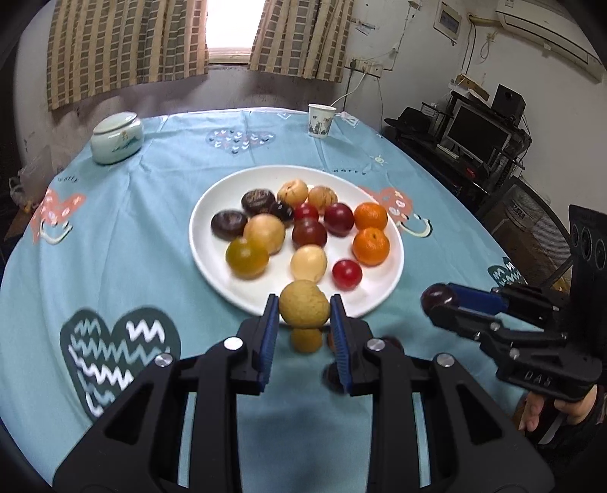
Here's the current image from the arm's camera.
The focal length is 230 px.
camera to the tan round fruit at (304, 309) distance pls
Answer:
4.3 in
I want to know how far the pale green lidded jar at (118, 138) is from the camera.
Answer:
12.7 in
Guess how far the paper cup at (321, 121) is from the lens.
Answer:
20.9 in
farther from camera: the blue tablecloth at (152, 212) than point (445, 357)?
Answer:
yep
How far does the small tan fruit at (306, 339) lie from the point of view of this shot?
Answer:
7.2 in
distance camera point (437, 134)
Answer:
52.6 in
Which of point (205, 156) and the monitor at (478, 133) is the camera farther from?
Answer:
the monitor at (478, 133)
